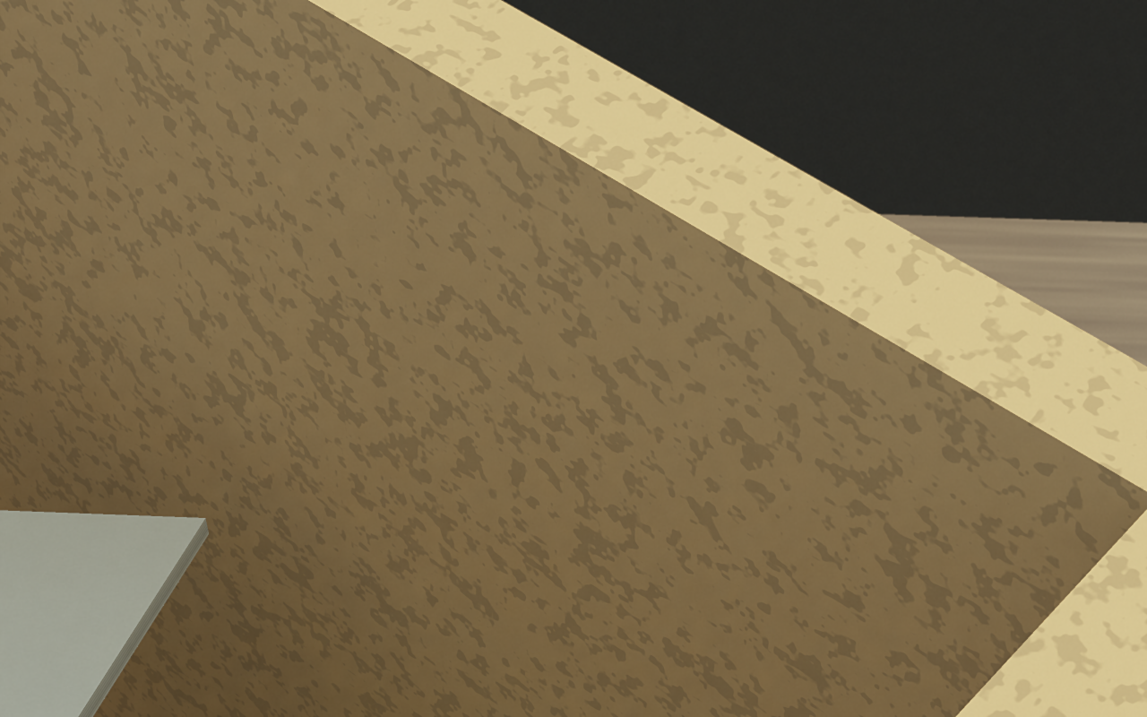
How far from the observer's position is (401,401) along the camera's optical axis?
0.40m

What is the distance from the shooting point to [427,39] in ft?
1.18

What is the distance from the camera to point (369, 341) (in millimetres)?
399

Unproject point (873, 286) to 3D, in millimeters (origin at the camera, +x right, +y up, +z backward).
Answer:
(30, 7, -337)

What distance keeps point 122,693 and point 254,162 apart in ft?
0.47

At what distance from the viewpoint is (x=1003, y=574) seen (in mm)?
343

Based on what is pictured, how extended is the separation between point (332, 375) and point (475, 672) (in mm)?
47

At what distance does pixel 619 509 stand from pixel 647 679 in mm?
29

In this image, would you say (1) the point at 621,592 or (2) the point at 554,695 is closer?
(1) the point at 621,592

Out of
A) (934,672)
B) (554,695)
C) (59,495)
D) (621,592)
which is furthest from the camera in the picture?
(59,495)

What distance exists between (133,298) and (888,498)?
0.12 meters

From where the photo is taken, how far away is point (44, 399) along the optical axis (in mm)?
468

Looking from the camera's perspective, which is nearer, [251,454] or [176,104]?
[176,104]

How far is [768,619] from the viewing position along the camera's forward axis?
0.38 m

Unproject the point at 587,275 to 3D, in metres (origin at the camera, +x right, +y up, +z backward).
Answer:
(0.002, 0.009, -0.361)

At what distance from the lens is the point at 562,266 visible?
0.36 m

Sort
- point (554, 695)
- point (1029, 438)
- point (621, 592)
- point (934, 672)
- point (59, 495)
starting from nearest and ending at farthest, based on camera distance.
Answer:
point (1029, 438)
point (934, 672)
point (621, 592)
point (554, 695)
point (59, 495)

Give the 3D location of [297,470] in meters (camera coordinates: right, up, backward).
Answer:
(-0.036, -0.014, -0.431)

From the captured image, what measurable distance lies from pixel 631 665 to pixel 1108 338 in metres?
0.25

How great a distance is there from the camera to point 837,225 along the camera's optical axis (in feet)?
1.12

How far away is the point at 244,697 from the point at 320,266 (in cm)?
10.6

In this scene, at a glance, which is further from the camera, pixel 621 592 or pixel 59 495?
pixel 59 495

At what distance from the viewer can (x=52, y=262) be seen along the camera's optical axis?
0.44 meters
